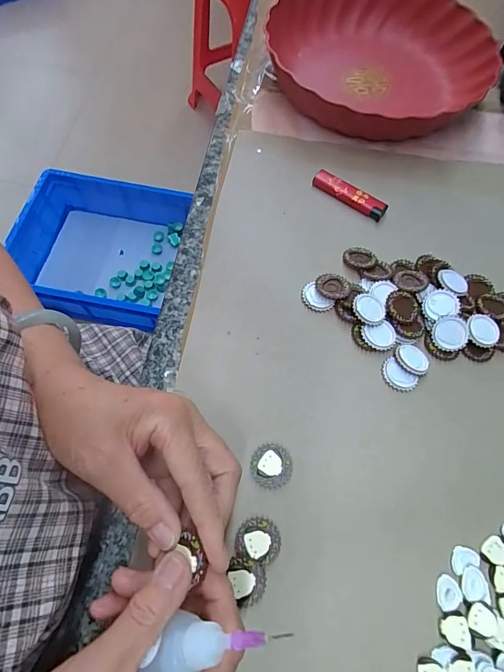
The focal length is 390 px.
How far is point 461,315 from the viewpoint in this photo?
316 millimetres

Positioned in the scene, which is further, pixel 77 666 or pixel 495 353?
pixel 495 353

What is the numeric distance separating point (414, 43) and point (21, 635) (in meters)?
0.682

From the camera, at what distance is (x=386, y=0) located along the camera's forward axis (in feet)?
1.620

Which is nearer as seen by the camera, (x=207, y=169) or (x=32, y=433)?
(x=32, y=433)

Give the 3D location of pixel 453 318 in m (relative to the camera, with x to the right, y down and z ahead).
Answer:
(0.163, -0.014, 0.312)

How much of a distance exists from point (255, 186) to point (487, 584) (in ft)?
1.225

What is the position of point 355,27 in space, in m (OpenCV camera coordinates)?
(0.135, -0.403, 0.504)

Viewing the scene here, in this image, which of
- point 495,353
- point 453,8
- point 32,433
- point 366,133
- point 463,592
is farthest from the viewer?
point 453,8

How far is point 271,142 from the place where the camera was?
1.365 feet

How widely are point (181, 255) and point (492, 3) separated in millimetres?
870

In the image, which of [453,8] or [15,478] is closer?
[15,478]

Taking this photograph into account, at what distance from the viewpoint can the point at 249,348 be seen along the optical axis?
0.311 metres

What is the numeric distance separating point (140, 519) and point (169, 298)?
0.187 metres

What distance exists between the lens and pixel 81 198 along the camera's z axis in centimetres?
126.4

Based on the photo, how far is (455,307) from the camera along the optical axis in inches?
12.49

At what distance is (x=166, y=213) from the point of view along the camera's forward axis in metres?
1.247

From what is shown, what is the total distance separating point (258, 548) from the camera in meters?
0.247

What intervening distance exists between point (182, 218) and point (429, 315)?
1065 mm

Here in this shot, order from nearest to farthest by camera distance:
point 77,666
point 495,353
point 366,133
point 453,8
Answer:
point 77,666
point 495,353
point 366,133
point 453,8

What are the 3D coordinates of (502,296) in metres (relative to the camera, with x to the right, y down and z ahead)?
(0.221, -0.035, 0.340)

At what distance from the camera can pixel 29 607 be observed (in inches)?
7.14

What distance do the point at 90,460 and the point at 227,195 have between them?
0.932 feet
